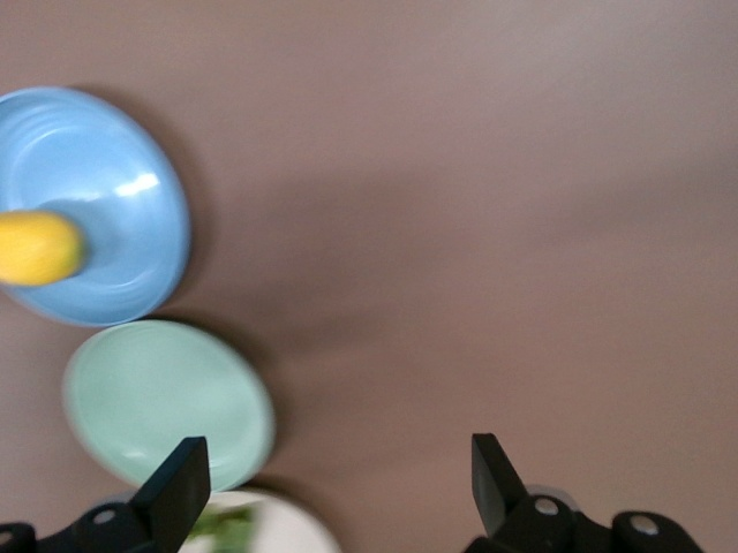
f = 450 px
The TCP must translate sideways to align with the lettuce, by 13.7 cm to the left.
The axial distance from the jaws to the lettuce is 26.8 cm.
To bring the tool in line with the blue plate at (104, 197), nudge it left.
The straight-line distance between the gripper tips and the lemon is 31.7 cm.
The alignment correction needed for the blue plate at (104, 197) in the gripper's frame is 21.0 cm to the left and 10.3 cm up.
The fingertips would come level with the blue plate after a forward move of 22.0 cm.
